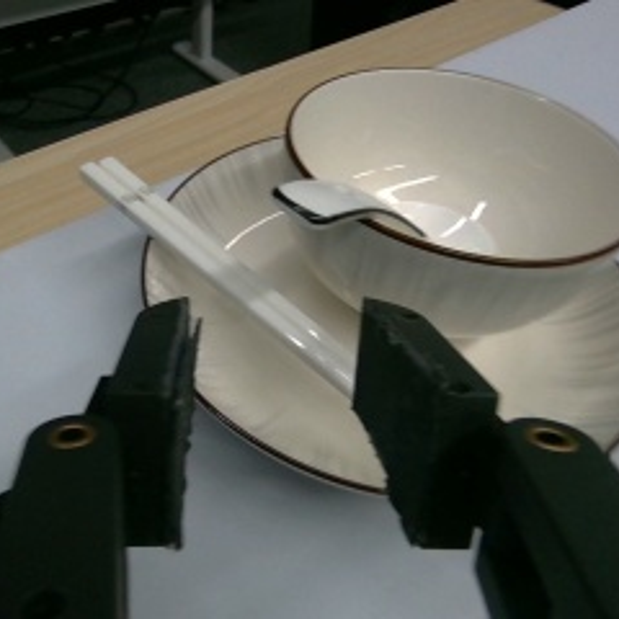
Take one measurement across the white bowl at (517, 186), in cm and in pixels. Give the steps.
Real span: about 10.6 cm
Edge pixels: (292, 151), (615, 253)
Apparent span = sqrt((615 - 292)^2 + (253 - 151)^2) = 339 px
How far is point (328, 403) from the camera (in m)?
0.196
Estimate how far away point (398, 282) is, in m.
0.162
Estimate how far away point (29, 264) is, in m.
0.245
